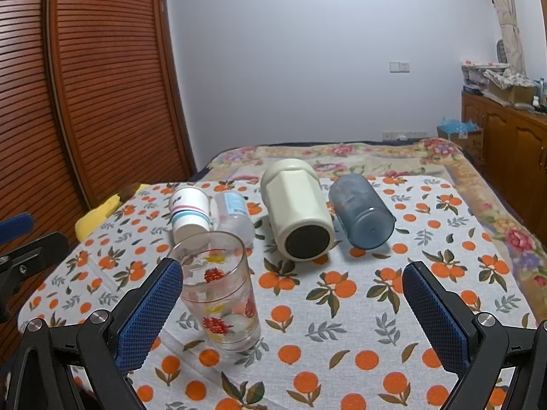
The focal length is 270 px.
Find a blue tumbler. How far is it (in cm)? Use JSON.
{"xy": [365, 218], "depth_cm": 30.5}
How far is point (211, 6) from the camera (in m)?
1.901
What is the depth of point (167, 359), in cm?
20.0
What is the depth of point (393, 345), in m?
0.200
